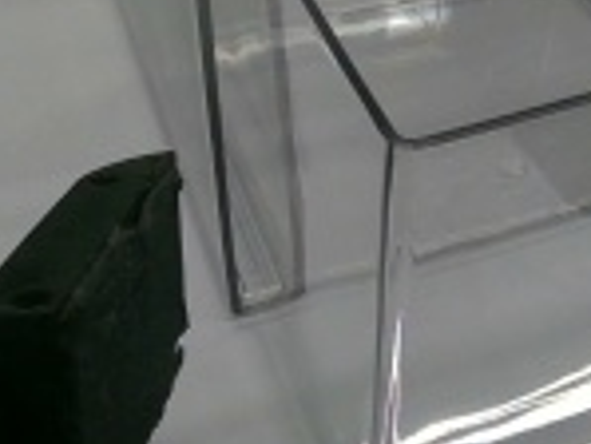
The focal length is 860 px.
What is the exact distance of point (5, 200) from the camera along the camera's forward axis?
0.736 feet

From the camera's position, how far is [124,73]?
0.847ft

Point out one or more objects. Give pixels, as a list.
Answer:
- box [541, 29]

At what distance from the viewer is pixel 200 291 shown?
0.20 m

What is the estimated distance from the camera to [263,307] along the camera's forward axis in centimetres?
19.6
